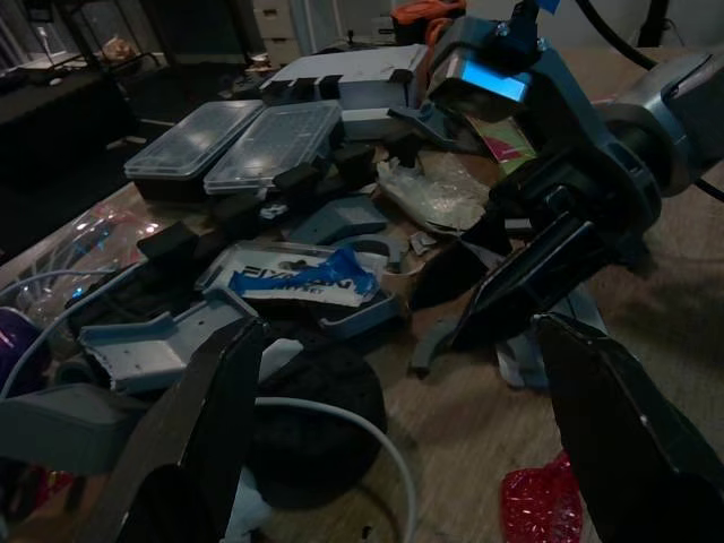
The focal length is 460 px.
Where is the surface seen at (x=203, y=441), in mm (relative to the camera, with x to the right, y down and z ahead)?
(-25, 26, 70)

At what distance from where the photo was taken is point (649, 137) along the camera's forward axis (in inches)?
8.85

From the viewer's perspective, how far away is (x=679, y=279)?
280 mm

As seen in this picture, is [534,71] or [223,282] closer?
[534,71]

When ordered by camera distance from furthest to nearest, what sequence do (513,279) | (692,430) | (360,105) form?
(360,105) > (513,279) > (692,430)

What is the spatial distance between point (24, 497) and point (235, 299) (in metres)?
0.147

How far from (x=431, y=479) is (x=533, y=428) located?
57 millimetres

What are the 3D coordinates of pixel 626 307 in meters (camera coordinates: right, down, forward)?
(0.155, 0.021, 0.272)

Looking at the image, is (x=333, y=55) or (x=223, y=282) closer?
(x=223, y=282)

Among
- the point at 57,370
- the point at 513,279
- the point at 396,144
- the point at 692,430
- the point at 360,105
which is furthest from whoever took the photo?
the point at 360,105

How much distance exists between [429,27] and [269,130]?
0.232 m

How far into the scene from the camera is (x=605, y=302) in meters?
0.277

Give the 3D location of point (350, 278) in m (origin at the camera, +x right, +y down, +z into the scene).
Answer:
(-0.010, 0.004, 0.294)

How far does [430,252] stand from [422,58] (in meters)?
0.261

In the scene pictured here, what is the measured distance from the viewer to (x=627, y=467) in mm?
71

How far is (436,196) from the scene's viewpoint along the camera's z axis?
36.3 cm

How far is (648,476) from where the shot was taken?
6.7 centimetres

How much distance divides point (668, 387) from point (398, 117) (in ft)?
1.031

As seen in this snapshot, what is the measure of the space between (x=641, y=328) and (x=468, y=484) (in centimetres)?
13.6

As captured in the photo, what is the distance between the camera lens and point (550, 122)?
0.728 feet

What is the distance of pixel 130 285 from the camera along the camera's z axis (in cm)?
29.5

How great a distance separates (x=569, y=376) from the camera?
91mm

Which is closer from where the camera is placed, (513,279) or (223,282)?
(513,279)
